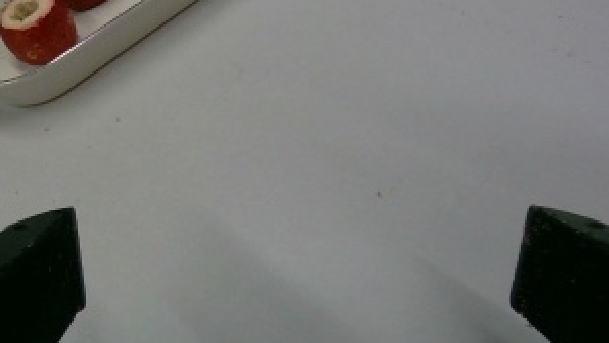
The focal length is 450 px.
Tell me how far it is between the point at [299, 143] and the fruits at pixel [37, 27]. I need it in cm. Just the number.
11.9
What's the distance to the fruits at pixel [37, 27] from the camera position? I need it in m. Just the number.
0.172
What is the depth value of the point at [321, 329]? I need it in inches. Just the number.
4.4
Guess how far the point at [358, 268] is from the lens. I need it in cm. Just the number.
12.2
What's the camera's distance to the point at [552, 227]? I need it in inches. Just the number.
3.2
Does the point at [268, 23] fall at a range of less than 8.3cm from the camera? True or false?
false
